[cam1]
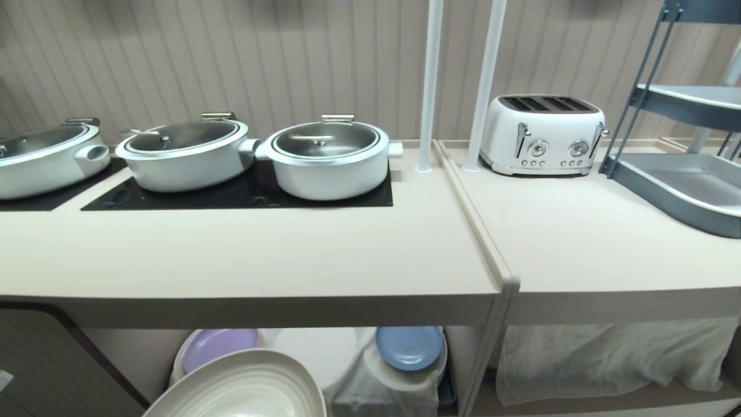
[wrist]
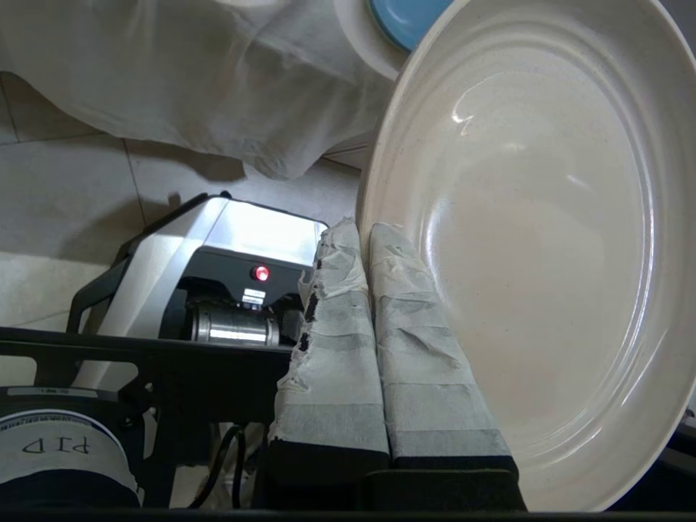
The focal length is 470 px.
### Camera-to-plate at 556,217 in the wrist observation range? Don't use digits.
twenty centimetres

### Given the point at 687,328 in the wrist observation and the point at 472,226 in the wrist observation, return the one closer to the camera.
the point at 472,226 in the wrist observation

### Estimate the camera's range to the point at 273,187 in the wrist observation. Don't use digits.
one hundred thirteen centimetres

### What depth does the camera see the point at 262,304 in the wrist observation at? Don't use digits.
eighty-nine centimetres

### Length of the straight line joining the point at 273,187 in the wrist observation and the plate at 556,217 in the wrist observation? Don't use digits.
ninety-nine centimetres

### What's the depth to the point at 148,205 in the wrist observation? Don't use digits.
ninety-nine centimetres

